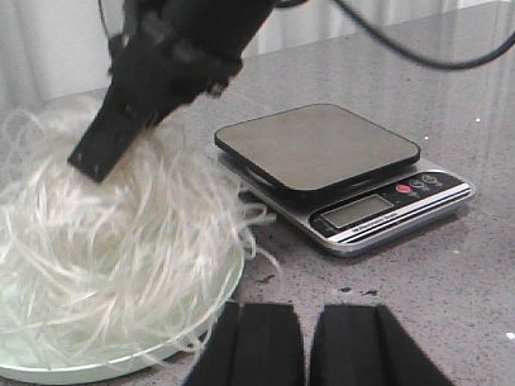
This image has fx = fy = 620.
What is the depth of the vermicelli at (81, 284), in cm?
32.2
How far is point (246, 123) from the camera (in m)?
0.555
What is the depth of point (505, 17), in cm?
107.2
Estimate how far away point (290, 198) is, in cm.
46.2
